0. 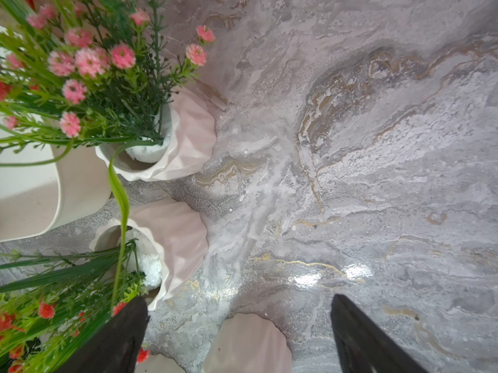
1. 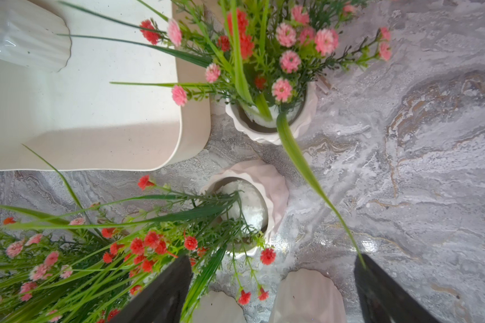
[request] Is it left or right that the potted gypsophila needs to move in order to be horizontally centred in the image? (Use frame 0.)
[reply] right
